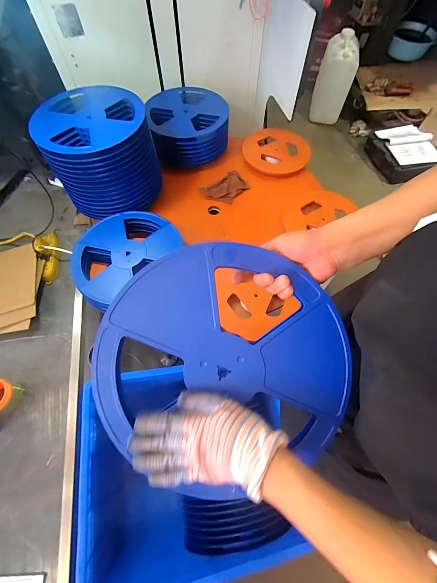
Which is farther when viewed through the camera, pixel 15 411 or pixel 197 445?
pixel 15 411

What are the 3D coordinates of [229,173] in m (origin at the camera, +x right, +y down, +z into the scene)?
(0.041, -0.459, 1.061)

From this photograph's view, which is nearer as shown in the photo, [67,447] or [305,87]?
[67,447]

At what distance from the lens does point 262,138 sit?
45.13 inches

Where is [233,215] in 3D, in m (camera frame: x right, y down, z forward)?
(0.058, -0.285, 1.024)

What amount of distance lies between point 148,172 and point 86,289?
45.5 cm

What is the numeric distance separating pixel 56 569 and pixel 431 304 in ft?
2.918

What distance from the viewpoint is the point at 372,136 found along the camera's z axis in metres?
1.760

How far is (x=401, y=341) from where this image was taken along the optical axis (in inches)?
9.29

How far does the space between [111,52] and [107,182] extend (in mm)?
564

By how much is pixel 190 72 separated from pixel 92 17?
420mm

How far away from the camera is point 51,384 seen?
0.769 m

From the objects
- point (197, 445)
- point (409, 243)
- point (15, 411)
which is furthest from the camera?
point (15, 411)

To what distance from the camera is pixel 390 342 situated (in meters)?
0.242

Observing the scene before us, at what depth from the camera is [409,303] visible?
9.52 inches

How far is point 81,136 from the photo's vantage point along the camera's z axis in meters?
0.790

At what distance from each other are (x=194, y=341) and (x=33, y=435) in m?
0.664

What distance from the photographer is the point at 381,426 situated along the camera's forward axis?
0.234 meters

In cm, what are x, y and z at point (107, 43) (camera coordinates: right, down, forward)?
(-39.8, -89.2, 98.2)

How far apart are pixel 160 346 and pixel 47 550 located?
0.664m

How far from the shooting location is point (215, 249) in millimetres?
337

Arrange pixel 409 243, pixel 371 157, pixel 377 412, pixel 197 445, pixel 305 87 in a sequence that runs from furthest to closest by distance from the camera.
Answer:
pixel 305 87
pixel 371 157
pixel 197 445
pixel 409 243
pixel 377 412

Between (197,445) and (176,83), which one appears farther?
(176,83)
